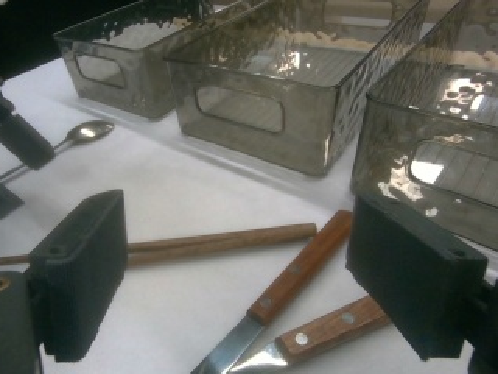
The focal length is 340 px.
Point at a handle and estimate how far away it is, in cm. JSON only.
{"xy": [318, 253], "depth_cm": 20.0}
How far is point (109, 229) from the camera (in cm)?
8.4
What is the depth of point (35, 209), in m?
0.28
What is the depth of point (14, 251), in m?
0.25
